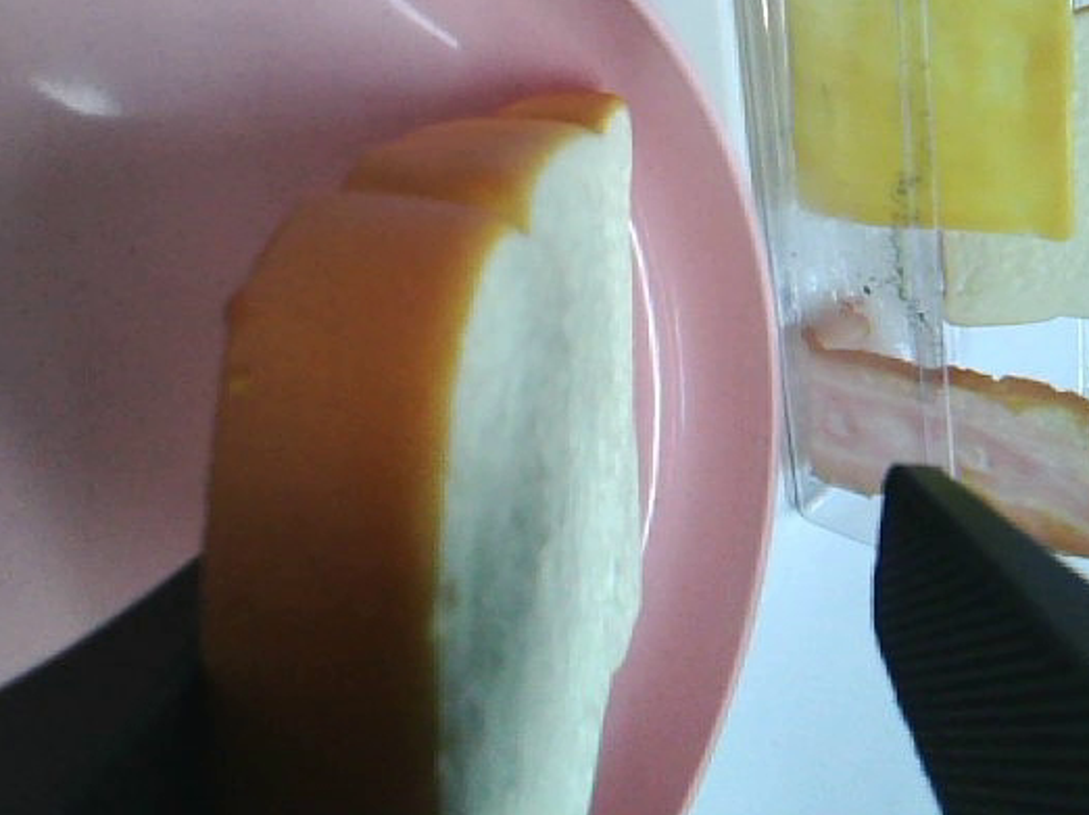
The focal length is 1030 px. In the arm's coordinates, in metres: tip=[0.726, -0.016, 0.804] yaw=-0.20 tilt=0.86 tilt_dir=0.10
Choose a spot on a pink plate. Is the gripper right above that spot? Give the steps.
Pink plate: pixel (201, 5)
Where the gripper would land: (278, 423)
Offset right in the image: about -0.012 m
Offset up in the image: about 0.064 m
Image right, in the arm's axes = (cos(yaw), sin(yaw)) = (cos(-0.20), sin(-0.20)) = (0.980, -0.199)
Image up, in the arm's axes = (-sin(yaw), cos(yaw)) = (0.199, 0.980)
Move = offset right * image right + offset up * image up = -0.012 * (0.980, -0.199) + 0.064 * (0.199, 0.980) = (0.001, 0.065) m
Target = tip + move = (0.726, -0.016) + (0.001, 0.065) = (0.727, 0.049) m
Distance to move = sqrt(0.001^2 + 0.065^2) = 0.065 m
Lined up (within 0.02 m)? 0.065 >= 0.02, so no
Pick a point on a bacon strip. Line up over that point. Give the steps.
Bacon strip: pixel (1035, 451)
Where the gripper would land: (278, 423)
Offset right in the image: about 0.156 m
Offset up in the image: about -0.025 m
Image right, in the arm's axes = (cos(yaw), sin(yaw)) = (cos(-0.20), sin(-0.20)) = (0.980, -0.199)
Image up, in the arm's axes = (-sin(yaw), cos(yaw)) = (0.199, 0.980)
Move = offset right * image right + offset up * image up = 0.156 * (0.980, -0.199) + (-0.025) * (0.199, 0.980) = (0.148, -0.056) m
Target = tip + move = (0.726, -0.016) + (0.148, -0.056) = (0.874, -0.072) m
Distance to move = sqrt(0.148^2 + (-0.056)^2) = 0.158 m
Already lined up (within 0.02 m)? 0.158 >= 0.02, so no
